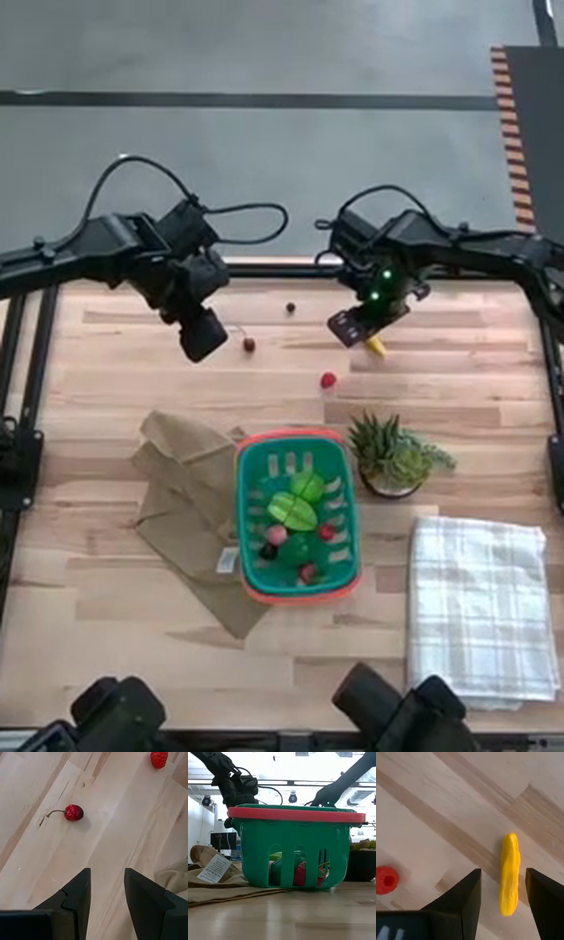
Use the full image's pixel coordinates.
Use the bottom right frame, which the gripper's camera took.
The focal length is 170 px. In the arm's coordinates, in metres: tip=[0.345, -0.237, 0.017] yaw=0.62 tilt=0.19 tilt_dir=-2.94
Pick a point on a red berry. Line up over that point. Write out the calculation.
Red berry: pixel (382, 880)
Going straight down, the gripper lands at: (507, 869)
Offset right in the picture: about -0.096 m
Offset up in the picture: about -0.015 m
Picture right, in the arm's axes = (cos(yaw), sin(yaw)) = (cos(0.62), sin(0.62)) = (0.814, 0.581)
Picture up, in the arm's axes = (-sin(yaw), cos(yaw)) = (-0.581, 0.814)
Move = offset right * picture right + offset up * picture up = -0.096 * (0.814, 0.581) + (-0.015) * (-0.581, 0.814) = (-0.069, -0.068) m
New position = tip + move = (0.345, -0.237) + (-0.069, -0.068) = (0.276, -0.305) m
Length of the move = sqrt((-0.069)^2 + (-0.068)^2) = 0.097 m
Lined up already (within 0.02 m)? 0.097 >= 0.02, so no
